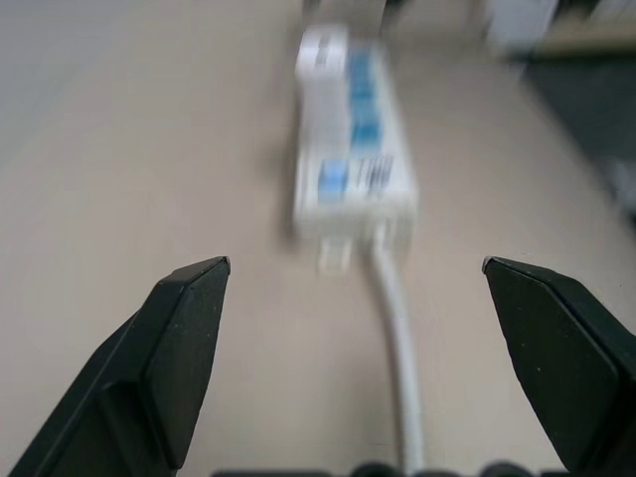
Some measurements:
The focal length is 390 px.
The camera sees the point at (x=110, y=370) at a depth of 6.0 cm.
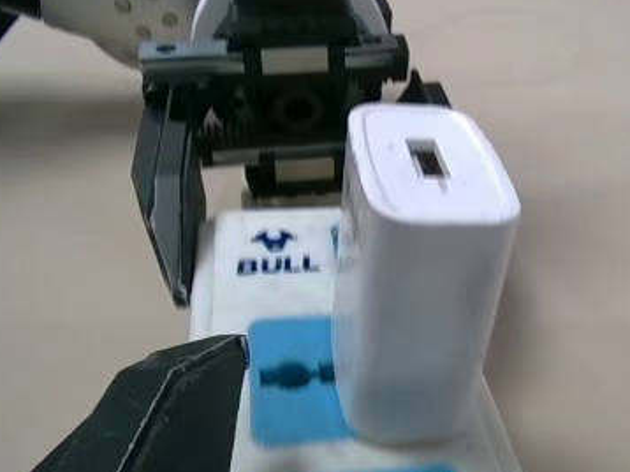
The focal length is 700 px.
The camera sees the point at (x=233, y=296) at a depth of 15.6 cm.
